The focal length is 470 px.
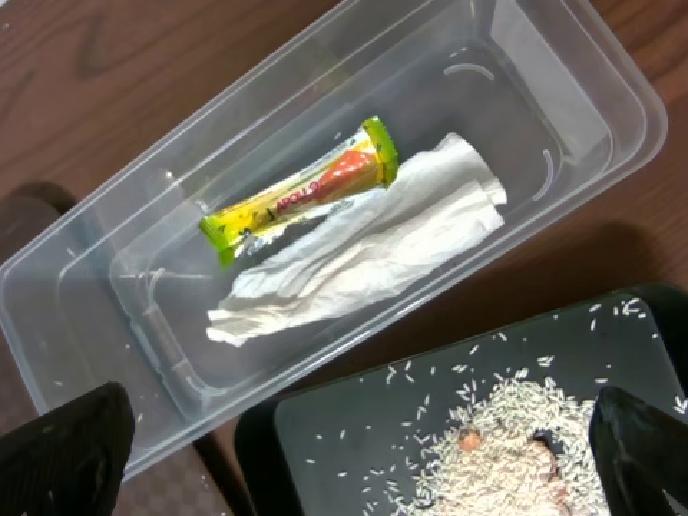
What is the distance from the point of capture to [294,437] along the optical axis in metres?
0.321

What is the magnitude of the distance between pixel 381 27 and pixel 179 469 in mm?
337

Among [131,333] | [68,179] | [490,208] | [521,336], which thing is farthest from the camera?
[68,179]

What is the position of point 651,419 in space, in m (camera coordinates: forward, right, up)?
(0.076, 0.052, -0.027)

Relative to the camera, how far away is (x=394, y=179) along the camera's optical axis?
28.6 cm

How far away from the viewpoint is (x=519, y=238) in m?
0.283

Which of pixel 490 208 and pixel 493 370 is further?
pixel 493 370

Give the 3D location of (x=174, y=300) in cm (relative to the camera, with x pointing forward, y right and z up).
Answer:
(34.0, -12.3, -3.1)

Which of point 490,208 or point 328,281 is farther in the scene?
point 328,281

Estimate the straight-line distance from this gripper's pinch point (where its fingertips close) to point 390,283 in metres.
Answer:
0.189

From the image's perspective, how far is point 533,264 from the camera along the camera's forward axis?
287mm

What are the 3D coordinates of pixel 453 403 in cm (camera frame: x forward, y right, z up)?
(29.2, 6.9, -9.2)

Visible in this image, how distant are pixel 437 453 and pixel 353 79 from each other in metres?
0.248

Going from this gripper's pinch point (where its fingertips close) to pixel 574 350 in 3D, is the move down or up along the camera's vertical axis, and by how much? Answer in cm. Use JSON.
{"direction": "down", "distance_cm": 2.1}

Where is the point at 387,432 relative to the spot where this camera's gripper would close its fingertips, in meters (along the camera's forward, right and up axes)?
(0.208, 0.026, -0.079)

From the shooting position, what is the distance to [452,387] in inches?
11.52

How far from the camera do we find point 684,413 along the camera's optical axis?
0.851 ft

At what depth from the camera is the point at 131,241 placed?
33.1 centimetres

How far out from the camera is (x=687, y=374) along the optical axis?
0.845 feet

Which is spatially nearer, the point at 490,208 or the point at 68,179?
the point at 490,208

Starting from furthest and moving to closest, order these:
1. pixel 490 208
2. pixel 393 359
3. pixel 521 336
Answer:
pixel 393 359
pixel 521 336
pixel 490 208

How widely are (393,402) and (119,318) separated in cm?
20.6

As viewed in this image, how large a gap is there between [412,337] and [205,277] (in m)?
0.151

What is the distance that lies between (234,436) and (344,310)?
0.128 metres

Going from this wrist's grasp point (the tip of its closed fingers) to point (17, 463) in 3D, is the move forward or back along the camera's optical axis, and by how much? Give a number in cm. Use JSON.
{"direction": "back", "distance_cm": 2.8}

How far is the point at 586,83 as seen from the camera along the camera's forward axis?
0.205m

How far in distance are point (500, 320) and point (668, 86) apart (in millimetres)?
172
